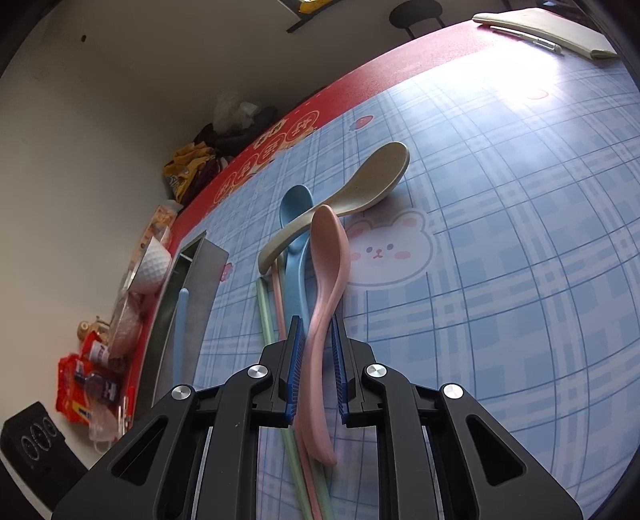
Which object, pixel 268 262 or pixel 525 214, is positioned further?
pixel 268 262

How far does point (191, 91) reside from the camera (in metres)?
0.950

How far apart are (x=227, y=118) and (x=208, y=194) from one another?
0.589m

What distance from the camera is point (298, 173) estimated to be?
0.862ft

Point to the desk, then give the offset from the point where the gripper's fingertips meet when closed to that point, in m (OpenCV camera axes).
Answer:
[500, 260], offset (0.083, -0.039, -0.040)

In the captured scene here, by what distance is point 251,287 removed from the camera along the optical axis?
215 millimetres

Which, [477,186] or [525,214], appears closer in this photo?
[525,214]

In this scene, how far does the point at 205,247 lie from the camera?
258mm

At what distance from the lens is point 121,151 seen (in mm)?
773

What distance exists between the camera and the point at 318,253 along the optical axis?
0.141 metres

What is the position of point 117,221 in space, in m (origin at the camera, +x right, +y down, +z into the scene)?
(-0.780, -0.174, 0.733)

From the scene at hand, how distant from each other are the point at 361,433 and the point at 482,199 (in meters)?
0.132

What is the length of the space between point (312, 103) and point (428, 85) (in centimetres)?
26.8

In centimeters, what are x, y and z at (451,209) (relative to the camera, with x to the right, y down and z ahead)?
(7.5, -3.1, 11.8)

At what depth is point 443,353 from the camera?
0.297ft

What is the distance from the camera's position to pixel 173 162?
3.098 feet

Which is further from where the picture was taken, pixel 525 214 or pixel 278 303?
pixel 278 303

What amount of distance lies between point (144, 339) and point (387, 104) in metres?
0.615
